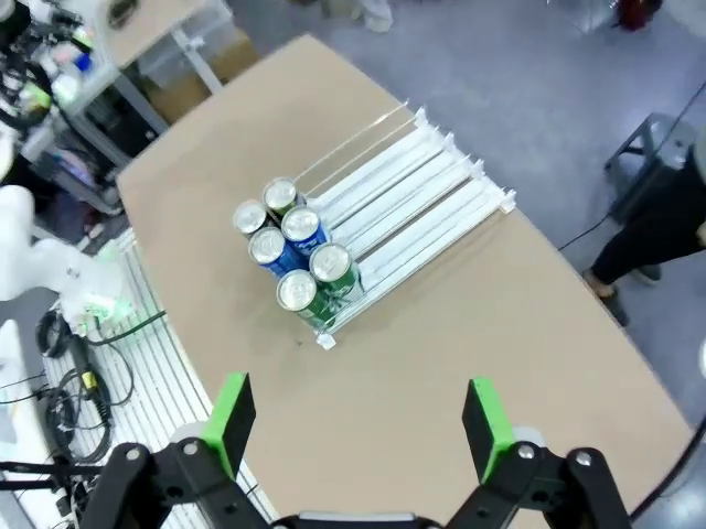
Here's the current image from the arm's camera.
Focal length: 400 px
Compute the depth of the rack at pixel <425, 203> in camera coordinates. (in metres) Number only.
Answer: 0.640
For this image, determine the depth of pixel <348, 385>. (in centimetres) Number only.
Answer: 57.9
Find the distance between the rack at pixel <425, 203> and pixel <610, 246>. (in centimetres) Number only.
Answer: 85.4
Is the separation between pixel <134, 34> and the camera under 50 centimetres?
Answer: no
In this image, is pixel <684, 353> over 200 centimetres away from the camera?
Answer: no
